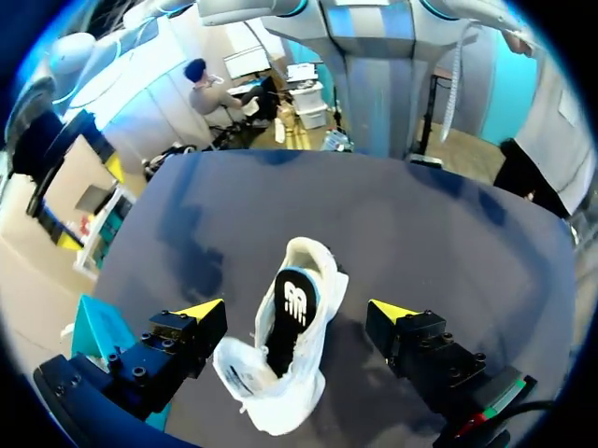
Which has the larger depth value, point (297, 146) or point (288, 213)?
point (297, 146)
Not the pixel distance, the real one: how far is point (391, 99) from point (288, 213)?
524mm
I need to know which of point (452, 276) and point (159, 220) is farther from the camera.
point (159, 220)
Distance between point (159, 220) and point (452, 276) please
763mm
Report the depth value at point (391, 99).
497mm
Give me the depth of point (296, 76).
1634mm
